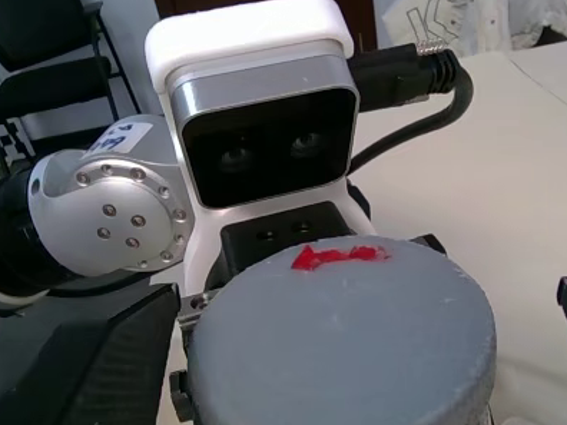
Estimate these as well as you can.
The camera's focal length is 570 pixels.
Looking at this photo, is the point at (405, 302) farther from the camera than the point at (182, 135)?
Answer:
No
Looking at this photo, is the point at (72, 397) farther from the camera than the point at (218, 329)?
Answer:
No
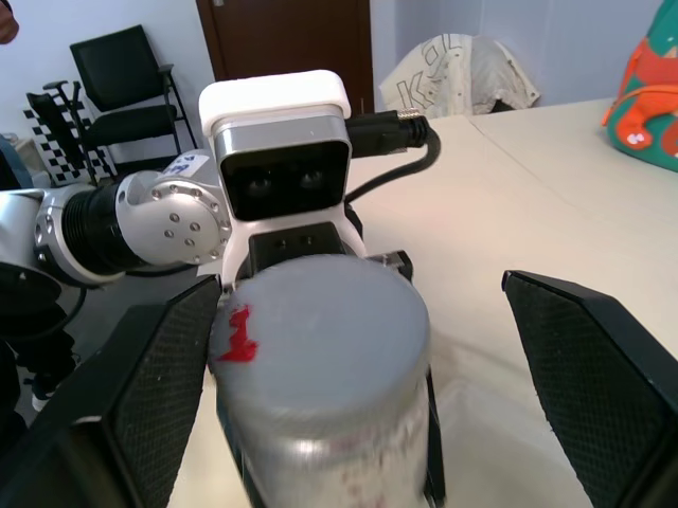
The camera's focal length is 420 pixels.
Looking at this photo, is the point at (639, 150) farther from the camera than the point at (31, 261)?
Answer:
Yes
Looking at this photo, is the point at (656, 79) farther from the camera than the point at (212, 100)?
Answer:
Yes
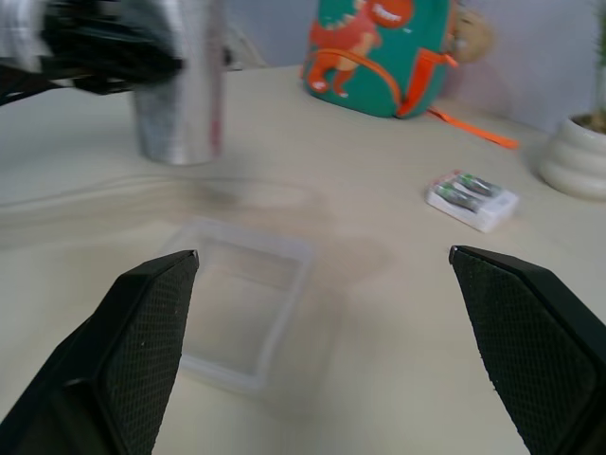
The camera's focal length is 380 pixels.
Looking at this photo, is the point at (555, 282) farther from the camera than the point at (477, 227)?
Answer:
No
